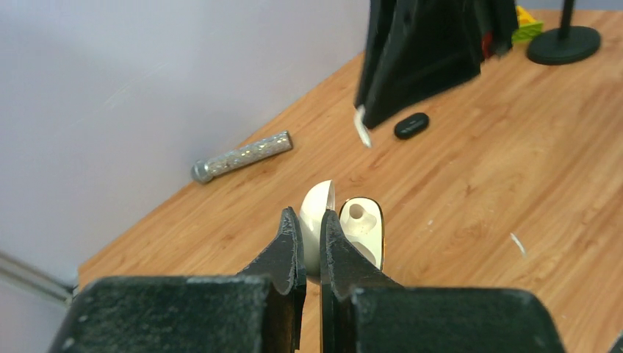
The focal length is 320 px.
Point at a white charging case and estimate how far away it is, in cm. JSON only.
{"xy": [361, 227], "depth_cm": 15.9}
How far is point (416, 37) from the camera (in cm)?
17.6
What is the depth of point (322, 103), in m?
0.756
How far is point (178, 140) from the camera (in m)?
0.683
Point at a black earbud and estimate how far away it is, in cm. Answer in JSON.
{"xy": [411, 125], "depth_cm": 55.9}
